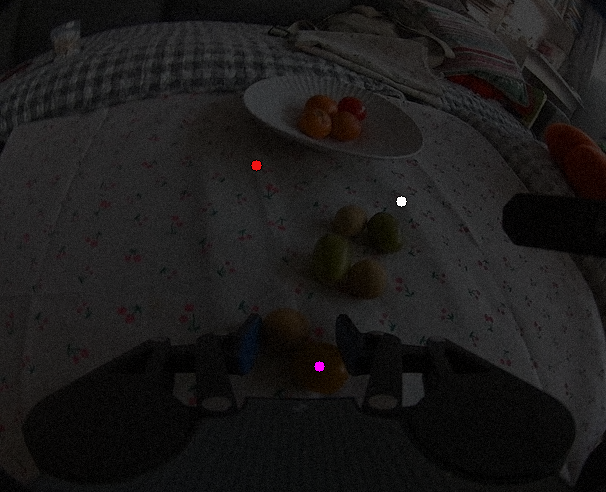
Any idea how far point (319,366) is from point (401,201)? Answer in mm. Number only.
194
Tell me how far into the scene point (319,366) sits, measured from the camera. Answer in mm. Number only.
140
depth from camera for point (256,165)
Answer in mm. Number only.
260
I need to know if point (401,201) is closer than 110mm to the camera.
no
